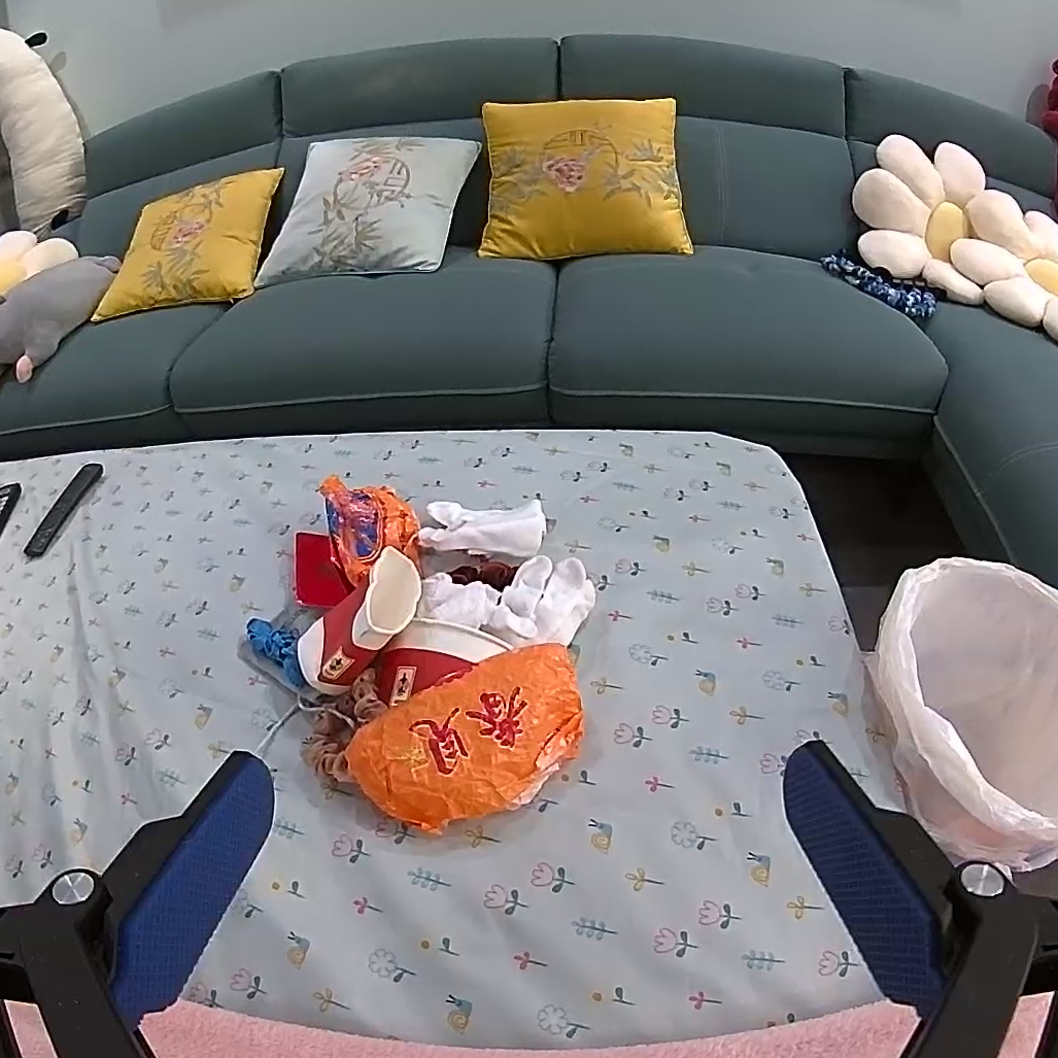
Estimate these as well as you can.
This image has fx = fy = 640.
Query: What length does the orange plastic bag located at x=472, y=744 have?
Result: The real-world length of the orange plastic bag located at x=472, y=744 comes to approximately 14.1 centimetres.
Query: Tell me how far into the scene the orange plastic bag located at x=472, y=744 sits, measured from the camera.
Result: From where the picture was taken, the orange plastic bag located at x=472, y=744 is about 35.3 centimetres away.
Query: the orange plastic bag located at x=472, y=744 how wide
Result: In reality, the orange plastic bag located at x=472, y=744 is 8.2 centimetres wide.
